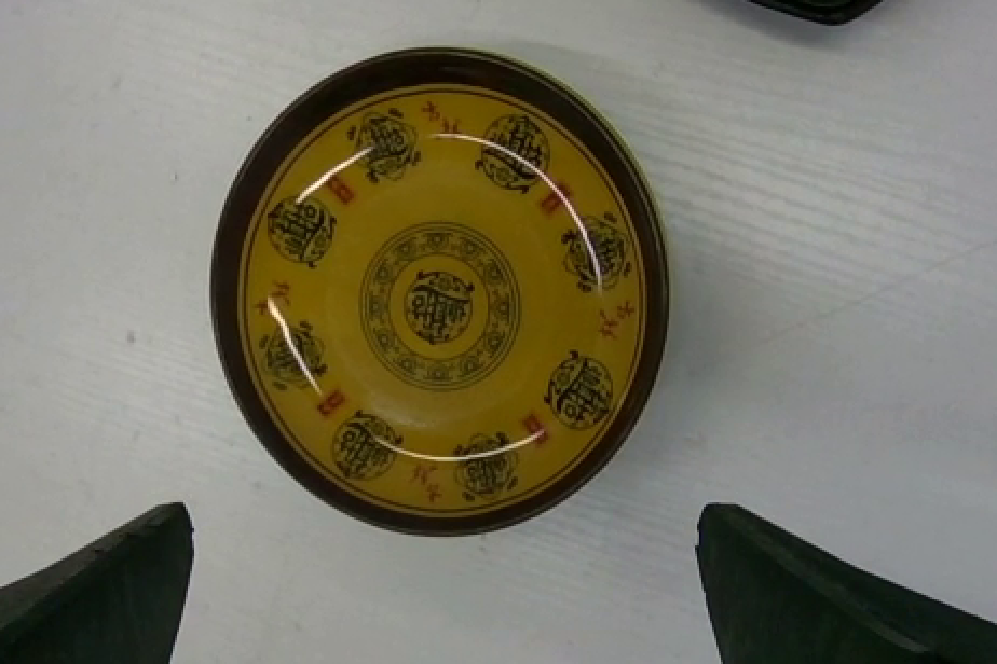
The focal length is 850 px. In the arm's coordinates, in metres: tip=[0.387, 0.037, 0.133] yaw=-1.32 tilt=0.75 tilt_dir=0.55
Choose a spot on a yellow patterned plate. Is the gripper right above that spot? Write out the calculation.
Yellow patterned plate: at (443, 281)
Where the gripper would land: (545, 419)
Gap right in the image ≈ -0.032 m
Gap up in the image ≈ 0.042 m
Image right, in the arm's axes = (cos(yaw), sin(yaw)) = (cos(-1.32), sin(-1.32)) = (0.248, -0.969)
Image up, in the arm's axes = (-sin(yaw), cos(yaw)) = (0.969, 0.248)
Move = gap right × image right + gap up × image up = -0.032 × (0.248, -0.969) + 0.042 × (0.969, 0.248) = (0.033, 0.041) m
Target = tip + move = (0.387, 0.037) + (0.033, 0.041) = (0.420, 0.078) m
Distance to move = √(0.033² + 0.041²) = 0.053 m
Lined up (within 0.02 m)? 0.053 ≥ 0.02, so no
